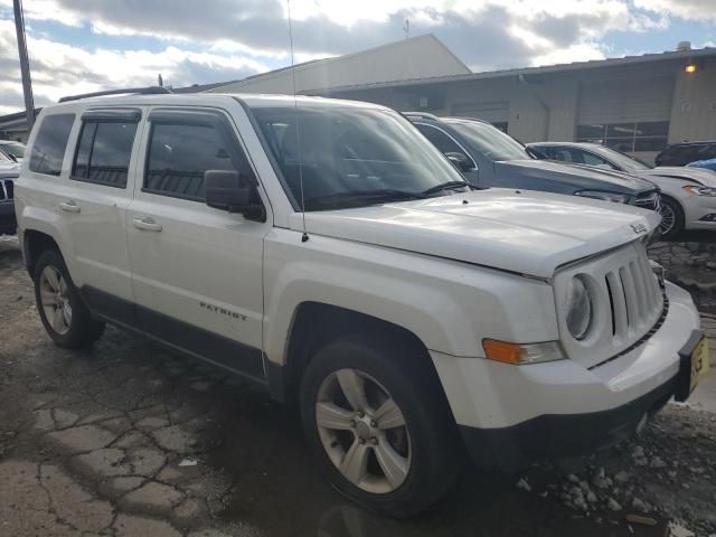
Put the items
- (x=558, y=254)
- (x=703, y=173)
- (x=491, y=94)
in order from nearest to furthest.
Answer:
(x=558, y=254), (x=703, y=173), (x=491, y=94)

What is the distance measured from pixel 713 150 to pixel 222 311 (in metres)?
15.2

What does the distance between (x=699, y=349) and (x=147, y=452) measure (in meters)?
2.81

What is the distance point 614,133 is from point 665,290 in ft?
59.2

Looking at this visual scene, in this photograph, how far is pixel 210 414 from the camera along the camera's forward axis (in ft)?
12.0

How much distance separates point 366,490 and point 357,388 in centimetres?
47

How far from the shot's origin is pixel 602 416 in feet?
7.00

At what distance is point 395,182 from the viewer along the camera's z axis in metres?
3.33

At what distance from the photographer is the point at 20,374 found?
4.35 metres

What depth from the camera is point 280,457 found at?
3.20 metres

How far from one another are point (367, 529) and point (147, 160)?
249 centimetres

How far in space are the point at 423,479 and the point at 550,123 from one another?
19348 mm

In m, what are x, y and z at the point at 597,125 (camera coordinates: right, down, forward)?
(7.81, -4.64, 19.41)

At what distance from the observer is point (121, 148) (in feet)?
12.8

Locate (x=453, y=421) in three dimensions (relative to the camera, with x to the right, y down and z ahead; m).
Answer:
(0.38, 0.61, 2.39)

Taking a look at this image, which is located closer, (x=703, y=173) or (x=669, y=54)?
(x=703, y=173)

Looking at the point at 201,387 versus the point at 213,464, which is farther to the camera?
the point at 201,387

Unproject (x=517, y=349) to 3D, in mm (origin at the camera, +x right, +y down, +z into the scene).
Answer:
(559, 284, 2090)

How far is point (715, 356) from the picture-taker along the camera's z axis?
14.9ft

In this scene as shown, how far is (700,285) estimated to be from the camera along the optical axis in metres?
6.29

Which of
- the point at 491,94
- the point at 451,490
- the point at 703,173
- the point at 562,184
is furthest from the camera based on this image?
the point at 491,94

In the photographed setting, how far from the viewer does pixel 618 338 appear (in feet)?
7.89
